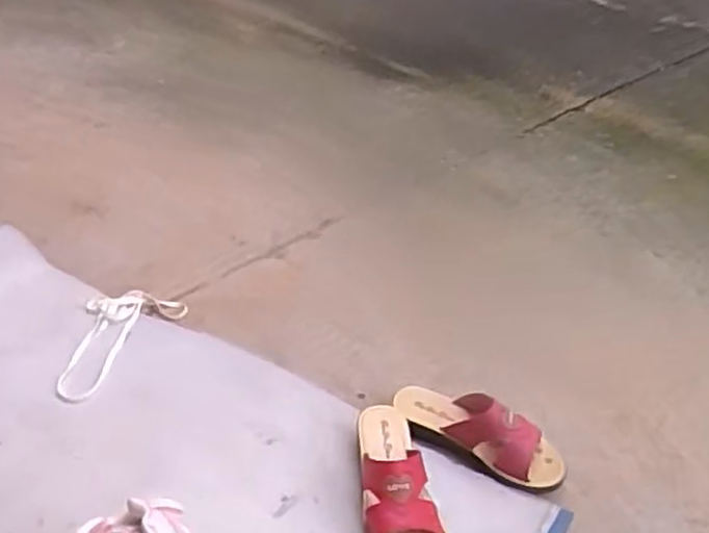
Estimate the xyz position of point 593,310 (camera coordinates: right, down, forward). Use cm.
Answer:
(39.6, 7.3, 121.8)

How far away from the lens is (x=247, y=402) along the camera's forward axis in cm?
100.5

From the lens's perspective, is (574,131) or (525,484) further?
(574,131)

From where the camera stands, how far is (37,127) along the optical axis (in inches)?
65.92

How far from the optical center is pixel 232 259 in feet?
4.22

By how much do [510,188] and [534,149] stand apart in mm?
183

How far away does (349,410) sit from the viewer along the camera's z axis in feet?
3.20

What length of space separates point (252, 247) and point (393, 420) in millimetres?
493

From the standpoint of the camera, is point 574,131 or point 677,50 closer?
point 574,131

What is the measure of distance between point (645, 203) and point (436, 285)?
510 millimetres

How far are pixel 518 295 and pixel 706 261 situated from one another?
36.3 centimetres

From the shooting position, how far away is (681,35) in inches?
96.10

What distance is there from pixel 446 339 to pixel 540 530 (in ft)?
1.15

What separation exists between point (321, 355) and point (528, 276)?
1.439 feet

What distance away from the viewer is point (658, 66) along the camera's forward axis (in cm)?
217.9

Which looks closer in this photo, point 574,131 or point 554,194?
point 554,194

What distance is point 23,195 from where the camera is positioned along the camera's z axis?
1.41 metres

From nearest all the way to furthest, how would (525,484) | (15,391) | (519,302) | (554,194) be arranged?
(525,484), (15,391), (519,302), (554,194)

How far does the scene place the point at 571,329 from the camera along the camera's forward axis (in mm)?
1177

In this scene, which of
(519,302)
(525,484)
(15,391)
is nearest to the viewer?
(525,484)

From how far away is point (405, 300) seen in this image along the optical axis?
1214 millimetres

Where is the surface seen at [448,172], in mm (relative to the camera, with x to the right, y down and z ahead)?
(207, -207, 1612)

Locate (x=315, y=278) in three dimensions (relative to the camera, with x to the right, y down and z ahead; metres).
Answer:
(-0.068, 0.021, 1.273)
